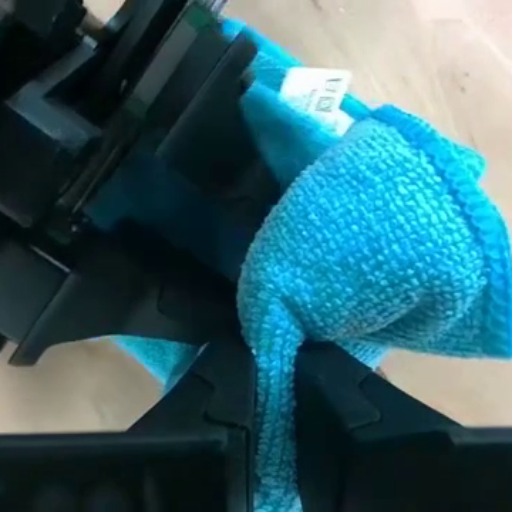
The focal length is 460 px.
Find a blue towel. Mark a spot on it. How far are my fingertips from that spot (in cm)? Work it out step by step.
Where the fingertips would meet: pixel (277, 334), depth: about 10.9 cm
Blue towel: pixel (379, 268), depth: about 8.0 cm
Forward = object depth - fingertip depth = 8.0 - 10.9 = -2.9 cm
Right of the fingertips: about 1.5 cm
Down from the fingertips: about -1.6 cm
Straight-line distance = sqrt(forward^2 + right^2 + down^2) = sqrt((-2.9)^2 + 1.5^2 + (-1.6)^2) = 3.6 cm
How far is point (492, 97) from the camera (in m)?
0.139
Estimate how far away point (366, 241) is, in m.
0.080
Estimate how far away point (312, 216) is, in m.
0.084
